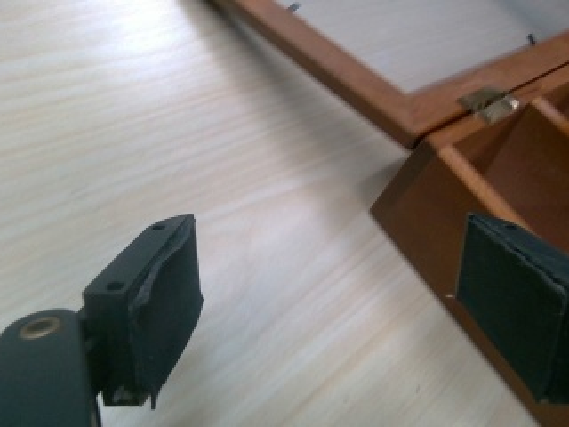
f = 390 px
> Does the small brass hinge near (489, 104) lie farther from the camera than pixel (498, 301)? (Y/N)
Y
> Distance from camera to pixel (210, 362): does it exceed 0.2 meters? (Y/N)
N
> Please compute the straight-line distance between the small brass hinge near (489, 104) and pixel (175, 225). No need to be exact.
about 0.13 meters
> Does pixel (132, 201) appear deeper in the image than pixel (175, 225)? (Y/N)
Y
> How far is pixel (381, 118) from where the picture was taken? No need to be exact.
about 0.15 meters
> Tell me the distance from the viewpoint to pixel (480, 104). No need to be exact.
about 0.15 meters
